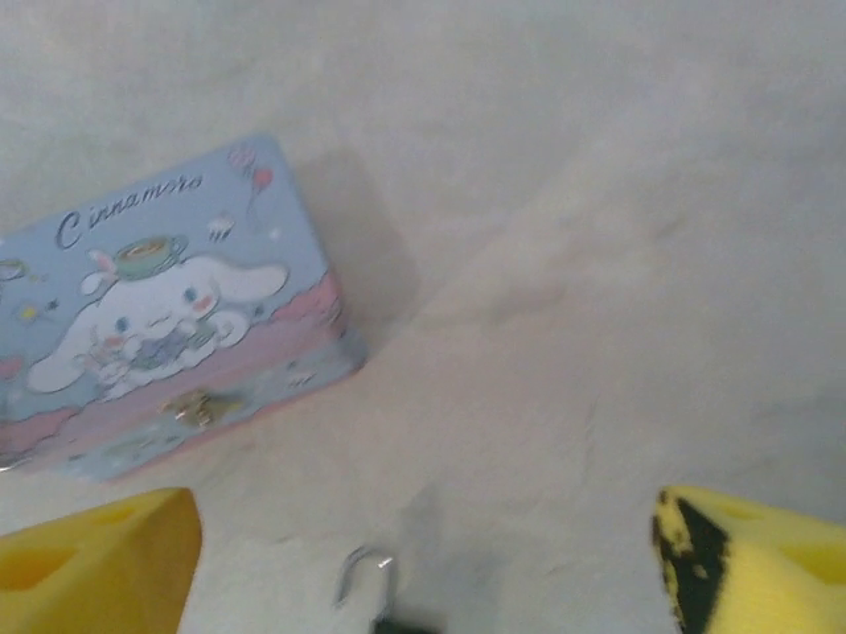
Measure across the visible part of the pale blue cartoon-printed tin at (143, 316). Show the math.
Actual span ~ 13.8 cm
Edges: (95, 201), (196, 439)
Span in the image = sqrt((196 - 95)**2 + (439 - 201)**2) = 259 px
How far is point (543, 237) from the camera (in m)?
0.33
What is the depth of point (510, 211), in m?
0.34
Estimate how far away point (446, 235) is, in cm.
33.6
